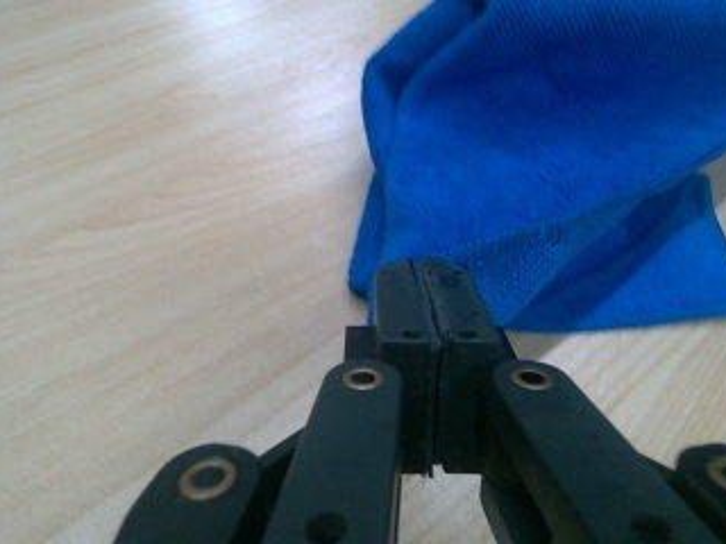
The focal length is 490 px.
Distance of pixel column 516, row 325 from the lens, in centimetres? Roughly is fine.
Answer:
Measured from the camera, pixel column 516, row 325 is 17 centimetres away.
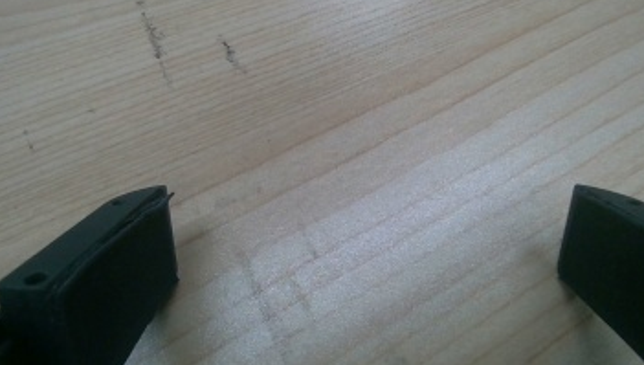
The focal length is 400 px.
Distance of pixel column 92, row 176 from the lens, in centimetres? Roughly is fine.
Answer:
Measured from the camera, pixel column 92, row 176 is 11 centimetres away.
